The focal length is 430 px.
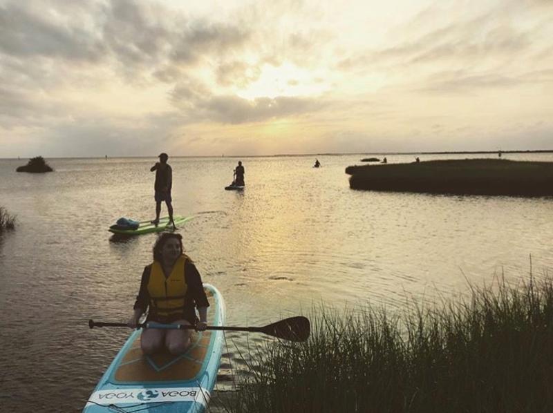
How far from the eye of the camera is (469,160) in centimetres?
5731

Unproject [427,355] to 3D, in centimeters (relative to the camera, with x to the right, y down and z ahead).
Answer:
(167, 164, 471)

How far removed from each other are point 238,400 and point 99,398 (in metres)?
2.05

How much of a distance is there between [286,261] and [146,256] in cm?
491

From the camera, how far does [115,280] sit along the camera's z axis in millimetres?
12016

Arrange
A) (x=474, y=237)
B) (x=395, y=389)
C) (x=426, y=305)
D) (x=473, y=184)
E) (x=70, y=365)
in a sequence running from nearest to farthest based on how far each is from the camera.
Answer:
1. (x=395, y=389)
2. (x=70, y=365)
3. (x=426, y=305)
4. (x=474, y=237)
5. (x=473, y=184)

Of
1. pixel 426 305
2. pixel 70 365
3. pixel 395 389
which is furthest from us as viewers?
pixel 426 305

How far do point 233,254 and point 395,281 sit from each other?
19.9ft

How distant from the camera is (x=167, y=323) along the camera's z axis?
625 centimetres

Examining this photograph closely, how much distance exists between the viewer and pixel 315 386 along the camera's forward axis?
4.02 meters

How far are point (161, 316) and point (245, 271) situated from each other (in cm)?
677

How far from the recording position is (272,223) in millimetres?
22391

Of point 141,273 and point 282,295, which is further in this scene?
point 141,273

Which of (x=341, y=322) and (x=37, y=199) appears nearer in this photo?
(x=341, y=322)

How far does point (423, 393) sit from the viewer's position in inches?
151

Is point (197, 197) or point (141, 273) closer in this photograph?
point (141, 273)

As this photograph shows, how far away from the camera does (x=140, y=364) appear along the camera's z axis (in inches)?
228

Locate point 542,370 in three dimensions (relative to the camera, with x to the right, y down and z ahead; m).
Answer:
(2.58, 1.60, 4.15)

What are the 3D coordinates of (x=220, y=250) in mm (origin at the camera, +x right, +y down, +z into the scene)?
(-2105, 1640, 15945)

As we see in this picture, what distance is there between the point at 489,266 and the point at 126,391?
11.3 meters

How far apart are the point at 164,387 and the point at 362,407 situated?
261 cm

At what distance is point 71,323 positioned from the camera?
8.84 m

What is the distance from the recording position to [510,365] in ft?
13.9
